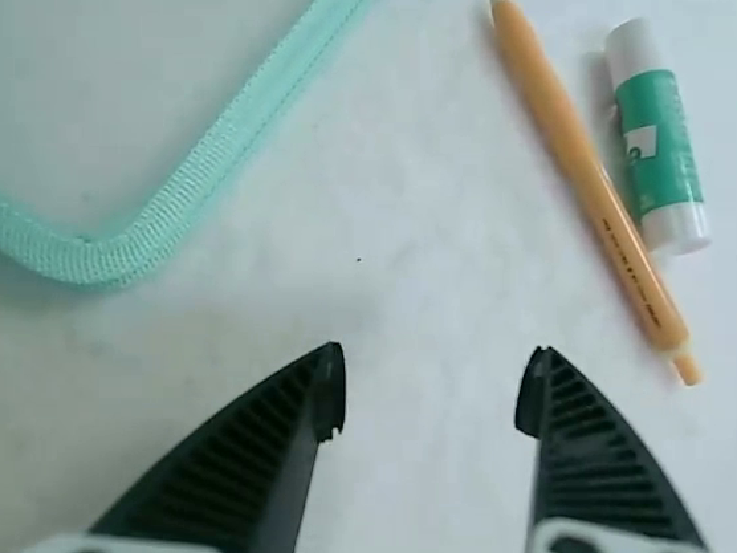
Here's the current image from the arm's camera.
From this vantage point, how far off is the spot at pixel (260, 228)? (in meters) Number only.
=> 0.186
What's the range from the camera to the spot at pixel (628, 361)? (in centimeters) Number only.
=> 21.4
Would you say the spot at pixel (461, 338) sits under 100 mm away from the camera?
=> no
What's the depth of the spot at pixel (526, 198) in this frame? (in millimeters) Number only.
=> 214
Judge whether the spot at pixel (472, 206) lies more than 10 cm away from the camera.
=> yes
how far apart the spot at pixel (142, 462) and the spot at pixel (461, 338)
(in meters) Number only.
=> 0.102
